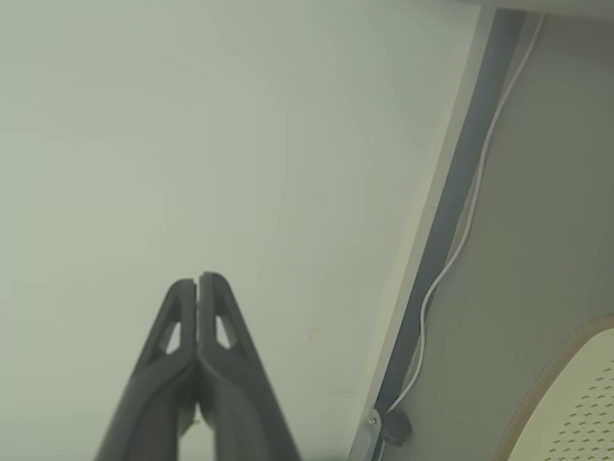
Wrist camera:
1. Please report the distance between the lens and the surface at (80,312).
71.0 cm
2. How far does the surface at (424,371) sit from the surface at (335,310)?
21.0 cm
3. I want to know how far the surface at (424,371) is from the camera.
93.9 cm
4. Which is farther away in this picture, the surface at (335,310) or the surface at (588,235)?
the surface at (335,310)
